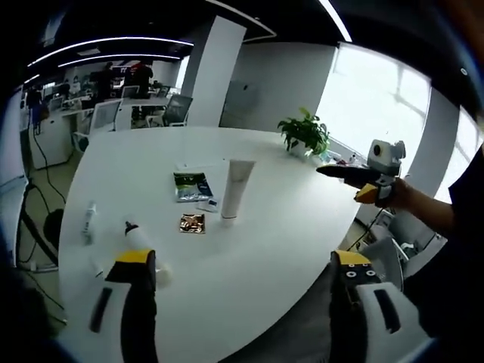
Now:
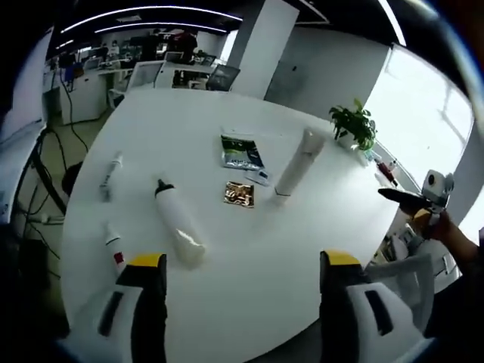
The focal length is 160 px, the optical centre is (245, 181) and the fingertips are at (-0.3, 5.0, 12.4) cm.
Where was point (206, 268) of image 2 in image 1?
[173, 286]
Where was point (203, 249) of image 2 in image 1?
[168, 272]
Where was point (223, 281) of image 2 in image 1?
[188, 295]
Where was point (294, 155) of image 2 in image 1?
[227, 184]
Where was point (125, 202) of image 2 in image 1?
[104, 242]
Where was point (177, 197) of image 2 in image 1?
[142, 234]
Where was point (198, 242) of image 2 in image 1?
[162, 266]
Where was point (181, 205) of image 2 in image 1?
[146, 239]
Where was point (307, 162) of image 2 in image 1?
[240, 188]
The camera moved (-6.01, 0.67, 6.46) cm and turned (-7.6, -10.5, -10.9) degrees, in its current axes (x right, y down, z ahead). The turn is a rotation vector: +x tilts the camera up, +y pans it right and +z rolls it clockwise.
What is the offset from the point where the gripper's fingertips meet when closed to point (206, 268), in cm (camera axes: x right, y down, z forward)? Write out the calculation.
In image 1: (173, 286)
Lens distortion: too large to triangulate
Depth ~ 21.2 cm
Right of the camera ~ -5.9 cm
Down from the camera ~ 13.1 cm
Offset = (right, down, depth) - fingertips = (-5.9, 13.1, 21.2) - (-0.3, 5.0, 12.4) = (-5.6, 8.1, 8.8) cm
Would the fingertips close on that exact spot? no
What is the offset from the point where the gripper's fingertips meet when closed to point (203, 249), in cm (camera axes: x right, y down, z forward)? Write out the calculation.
In image 1: (168, 272)
Lens distortion: too large to triangulate
Depth ~ 20.9 cm
Right of the camera ~ -5.9 cm
Down from the camera ~ 9.7 cm
Offset = (right, down, depth) - fingertips = (-5.9, 9.7, 20.9) - (-0.3, 5.0, 12.4) = (-5.6, 4.7, 8.5) cm
Would the fingertips close on that exact spot? no
